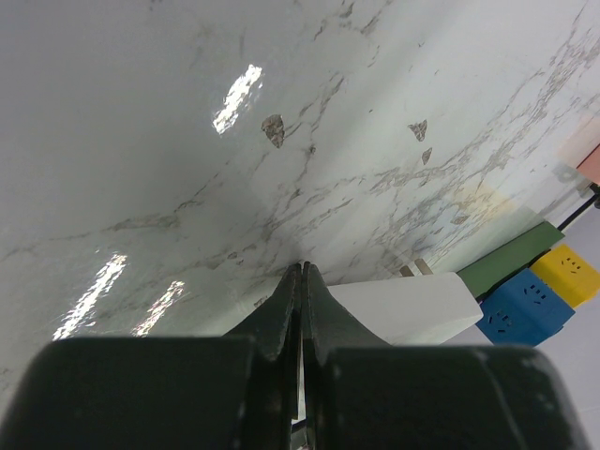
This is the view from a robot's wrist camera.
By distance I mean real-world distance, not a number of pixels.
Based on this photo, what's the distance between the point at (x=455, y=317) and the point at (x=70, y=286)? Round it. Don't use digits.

Eighteen centimetres.

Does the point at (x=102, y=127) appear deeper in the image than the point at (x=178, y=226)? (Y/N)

N.

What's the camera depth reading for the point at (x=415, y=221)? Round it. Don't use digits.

Nineteen centimetres.

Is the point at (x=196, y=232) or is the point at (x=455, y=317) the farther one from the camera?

The point at (x=455, y=317).

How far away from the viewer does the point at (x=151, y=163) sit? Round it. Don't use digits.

Eight centimetres.

